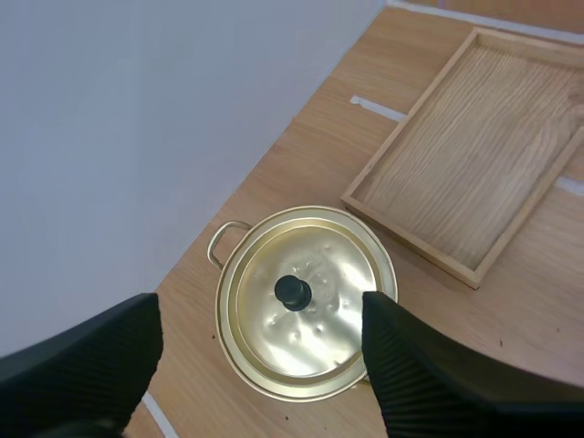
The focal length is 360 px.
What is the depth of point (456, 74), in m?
0.41
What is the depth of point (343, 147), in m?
0.44
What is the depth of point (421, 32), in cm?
46.6
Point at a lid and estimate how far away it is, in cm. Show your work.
Location: (318, 302)
Opposite edges: (264, 394), (338, 209)
Size in pixels = √((338 − 264)² + (394 − 209)²) = 199 px
Real size ≈ 17.0 cm
Distance = focal length × real size ÷ size in pixels = 360 × 17.0 ÷ 199 = 30.8 cm
